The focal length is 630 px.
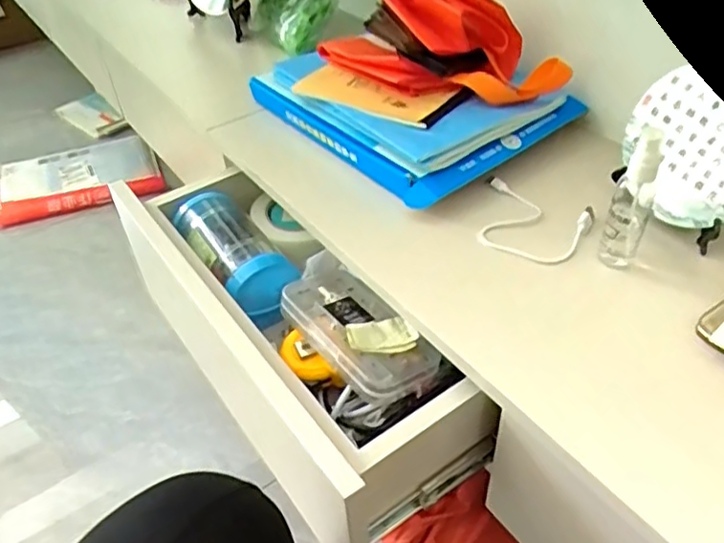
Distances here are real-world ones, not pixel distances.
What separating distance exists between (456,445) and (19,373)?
3.320 feet

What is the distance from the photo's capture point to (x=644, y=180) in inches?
20.03

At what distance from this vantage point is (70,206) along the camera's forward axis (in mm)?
2054

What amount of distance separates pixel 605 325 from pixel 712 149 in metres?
0.19

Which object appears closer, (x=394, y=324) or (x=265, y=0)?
(x=394, y=324)

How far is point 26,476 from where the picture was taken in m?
1.01

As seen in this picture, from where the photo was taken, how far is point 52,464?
1.01 m

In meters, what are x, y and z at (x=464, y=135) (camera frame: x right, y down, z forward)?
(0.108, -0.144, 0.663)

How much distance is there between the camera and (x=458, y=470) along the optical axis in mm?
569

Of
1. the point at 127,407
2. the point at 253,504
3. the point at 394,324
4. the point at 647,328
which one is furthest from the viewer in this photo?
the point at 127,407

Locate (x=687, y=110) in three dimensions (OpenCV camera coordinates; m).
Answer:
(0.291, -0.144, 0.561)

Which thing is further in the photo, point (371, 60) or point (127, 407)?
point (127, 407)

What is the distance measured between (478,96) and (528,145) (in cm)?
7.8

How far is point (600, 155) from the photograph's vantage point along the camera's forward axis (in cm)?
68.0

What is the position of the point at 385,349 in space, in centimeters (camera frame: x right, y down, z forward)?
(2.2, 7.0, 56.6)

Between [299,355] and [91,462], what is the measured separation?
583 mm

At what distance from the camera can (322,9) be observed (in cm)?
103.2

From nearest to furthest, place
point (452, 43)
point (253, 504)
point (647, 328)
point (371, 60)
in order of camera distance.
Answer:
point (253, 504) → point (647, 328) → point (452, 43) → point (371, 60)

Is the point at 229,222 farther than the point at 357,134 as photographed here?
Yes

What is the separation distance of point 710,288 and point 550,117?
0.26 m

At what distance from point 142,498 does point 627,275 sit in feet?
1.41

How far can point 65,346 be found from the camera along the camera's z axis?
4.113 feet

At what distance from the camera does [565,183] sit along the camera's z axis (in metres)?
0.65
